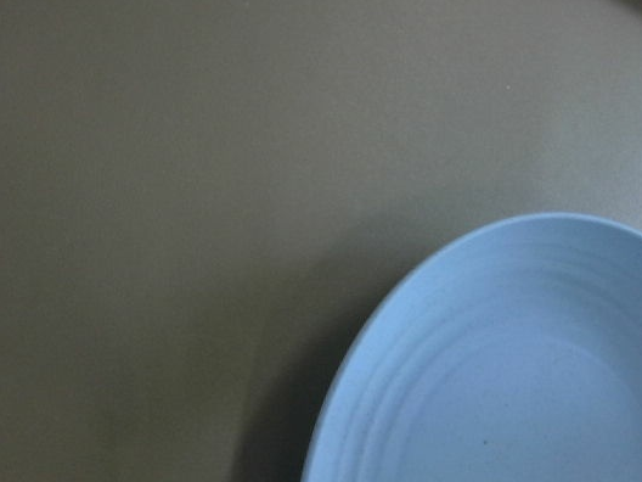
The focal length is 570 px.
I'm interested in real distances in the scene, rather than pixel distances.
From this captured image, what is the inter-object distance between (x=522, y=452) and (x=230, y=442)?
11.4 centimetres

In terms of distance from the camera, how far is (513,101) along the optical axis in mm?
256

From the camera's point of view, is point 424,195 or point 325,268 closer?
point 325,268

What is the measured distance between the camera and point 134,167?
0.624 feet

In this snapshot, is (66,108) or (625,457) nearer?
(66,108)

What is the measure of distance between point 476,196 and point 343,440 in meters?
0.12

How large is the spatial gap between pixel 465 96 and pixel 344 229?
0.281 ft

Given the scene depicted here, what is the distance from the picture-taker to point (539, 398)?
22.8 centimetres

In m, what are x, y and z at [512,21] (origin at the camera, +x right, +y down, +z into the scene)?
(0.090, -0.103, 0.265)

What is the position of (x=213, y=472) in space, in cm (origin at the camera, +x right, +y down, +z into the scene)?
(-3.5, 7.4, 18.2)

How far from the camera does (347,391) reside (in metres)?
0.18

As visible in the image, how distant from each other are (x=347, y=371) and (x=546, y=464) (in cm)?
10.5

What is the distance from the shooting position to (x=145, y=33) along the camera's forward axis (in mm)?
200

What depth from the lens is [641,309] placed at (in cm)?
24.3

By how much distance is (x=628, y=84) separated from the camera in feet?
0.94

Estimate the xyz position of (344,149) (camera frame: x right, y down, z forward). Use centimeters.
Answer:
(0.9, -3.6, 22.1)

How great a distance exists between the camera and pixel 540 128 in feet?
0.85

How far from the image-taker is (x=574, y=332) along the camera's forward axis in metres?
0.24

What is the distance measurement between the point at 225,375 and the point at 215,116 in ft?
0.30

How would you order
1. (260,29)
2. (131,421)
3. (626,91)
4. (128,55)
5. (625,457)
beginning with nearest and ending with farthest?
1. (131,421)
2. (128,55)
3. (260,29)
4. (625,457)
5. (626,91)

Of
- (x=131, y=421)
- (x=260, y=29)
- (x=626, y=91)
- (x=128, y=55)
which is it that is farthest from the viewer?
(x=626, y=91)

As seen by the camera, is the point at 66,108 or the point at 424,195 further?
the point at 424,195

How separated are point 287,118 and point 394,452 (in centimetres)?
12.7
